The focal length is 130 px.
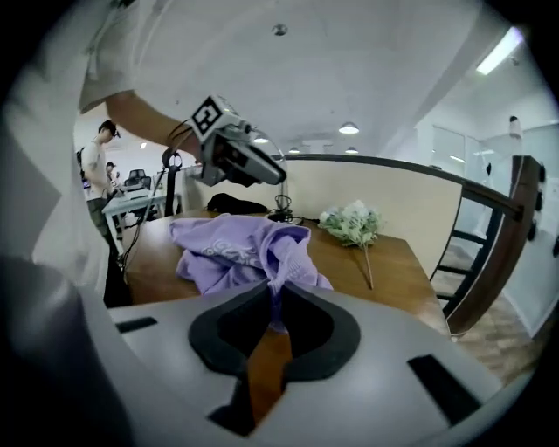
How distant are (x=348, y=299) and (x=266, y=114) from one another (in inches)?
202.56

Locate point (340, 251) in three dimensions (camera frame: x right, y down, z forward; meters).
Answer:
(0.170, 0.091, 0.341)

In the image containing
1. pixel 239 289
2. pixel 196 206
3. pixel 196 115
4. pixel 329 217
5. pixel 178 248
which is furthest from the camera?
pixel 196 206

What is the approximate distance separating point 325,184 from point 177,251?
21.52 inches

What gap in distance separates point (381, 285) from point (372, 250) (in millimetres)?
150

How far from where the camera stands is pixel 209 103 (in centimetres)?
15.7

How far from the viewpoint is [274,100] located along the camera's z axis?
309.2cm

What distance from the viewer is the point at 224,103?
16.9 cm

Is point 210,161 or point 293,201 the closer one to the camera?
point 210,161

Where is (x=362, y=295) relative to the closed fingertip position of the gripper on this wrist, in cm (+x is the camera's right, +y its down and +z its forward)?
(15.9, 8.7, 8.9)

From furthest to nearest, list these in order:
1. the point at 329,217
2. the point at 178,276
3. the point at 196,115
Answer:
the point at 329,217
the point at 178,276
the point at 196,115

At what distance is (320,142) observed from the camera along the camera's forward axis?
4902mm

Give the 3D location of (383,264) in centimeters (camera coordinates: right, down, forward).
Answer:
(25.9, 11.7, 26.9)

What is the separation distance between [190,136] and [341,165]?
0.476m

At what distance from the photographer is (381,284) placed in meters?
0.214

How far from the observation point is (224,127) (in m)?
0.185

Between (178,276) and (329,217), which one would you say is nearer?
(178,276)

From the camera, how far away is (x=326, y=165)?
18.95 inches

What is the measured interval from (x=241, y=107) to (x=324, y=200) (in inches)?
185.60

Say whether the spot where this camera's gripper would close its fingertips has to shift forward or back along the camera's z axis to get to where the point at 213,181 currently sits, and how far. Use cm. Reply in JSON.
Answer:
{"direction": "forward", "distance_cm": 12.6}

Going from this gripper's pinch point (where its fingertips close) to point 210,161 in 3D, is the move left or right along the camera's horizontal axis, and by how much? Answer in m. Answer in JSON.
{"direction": "left", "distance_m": 0.106}

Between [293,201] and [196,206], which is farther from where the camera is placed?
[196,206]

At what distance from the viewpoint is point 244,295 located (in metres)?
0.077

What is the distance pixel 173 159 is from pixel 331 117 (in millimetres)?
4529

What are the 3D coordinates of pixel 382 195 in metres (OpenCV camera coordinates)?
(0.371, -0.079, 0.401)

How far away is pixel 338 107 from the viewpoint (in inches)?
115.99

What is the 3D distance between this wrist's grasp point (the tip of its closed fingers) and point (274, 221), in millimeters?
345
